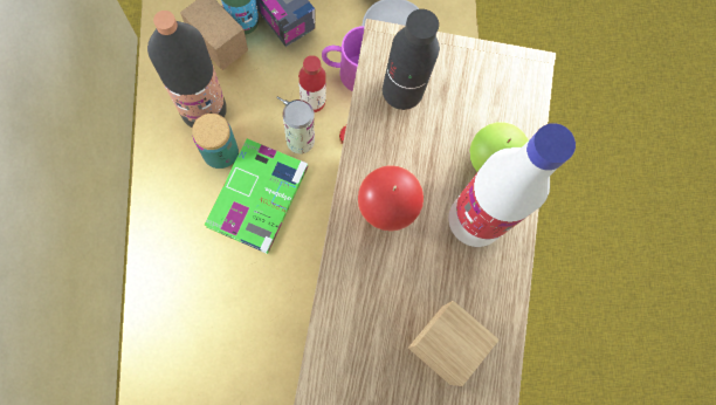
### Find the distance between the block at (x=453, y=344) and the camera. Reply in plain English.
Looks like 583 millimeters.

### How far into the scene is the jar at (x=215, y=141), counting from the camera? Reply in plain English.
1062 millimeters, roughly.

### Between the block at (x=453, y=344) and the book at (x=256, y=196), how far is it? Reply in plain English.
633 millimeters or so.

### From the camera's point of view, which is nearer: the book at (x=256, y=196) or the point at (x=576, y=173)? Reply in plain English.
Should be the book at (x=256, y=196).

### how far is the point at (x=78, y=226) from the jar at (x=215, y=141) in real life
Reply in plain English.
Somewhere around 600 millimeters.

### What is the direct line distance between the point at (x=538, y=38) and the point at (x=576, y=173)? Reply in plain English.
That's roughly 470 millimeters.

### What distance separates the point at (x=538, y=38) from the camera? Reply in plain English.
2071 millimeters or so.

